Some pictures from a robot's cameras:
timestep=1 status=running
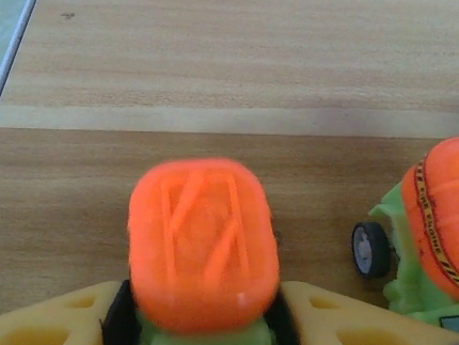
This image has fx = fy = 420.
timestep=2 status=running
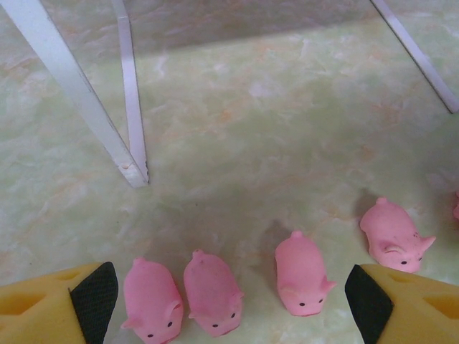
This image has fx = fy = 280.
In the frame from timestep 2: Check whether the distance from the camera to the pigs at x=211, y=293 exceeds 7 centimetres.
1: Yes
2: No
1
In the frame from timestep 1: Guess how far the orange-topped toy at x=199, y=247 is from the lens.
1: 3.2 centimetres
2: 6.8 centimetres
2
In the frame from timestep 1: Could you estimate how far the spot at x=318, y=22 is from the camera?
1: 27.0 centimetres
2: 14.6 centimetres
2
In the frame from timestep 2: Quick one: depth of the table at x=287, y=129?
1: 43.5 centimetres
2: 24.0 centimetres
2
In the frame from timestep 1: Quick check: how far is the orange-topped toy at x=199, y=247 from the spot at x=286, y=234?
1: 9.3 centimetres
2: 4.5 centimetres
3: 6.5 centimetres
2
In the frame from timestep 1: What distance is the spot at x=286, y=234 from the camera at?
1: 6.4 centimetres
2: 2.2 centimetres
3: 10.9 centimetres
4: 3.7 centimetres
3
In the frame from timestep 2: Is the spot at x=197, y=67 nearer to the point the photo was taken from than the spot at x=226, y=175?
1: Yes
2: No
2
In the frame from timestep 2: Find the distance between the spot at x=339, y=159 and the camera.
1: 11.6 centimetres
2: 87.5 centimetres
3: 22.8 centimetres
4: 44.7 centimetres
3
